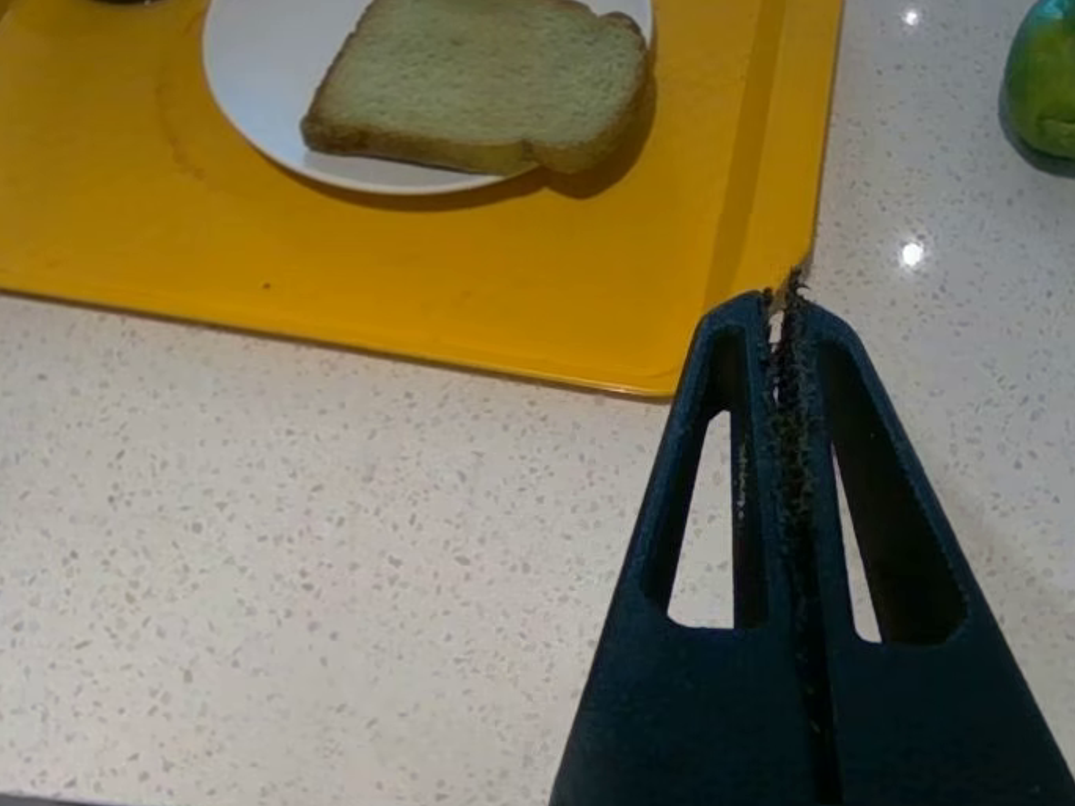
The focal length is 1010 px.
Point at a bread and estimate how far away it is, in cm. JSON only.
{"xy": [484, 80], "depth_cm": 43.0}
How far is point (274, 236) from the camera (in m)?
0.43
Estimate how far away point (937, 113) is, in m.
0.47
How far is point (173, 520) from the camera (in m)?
0.37
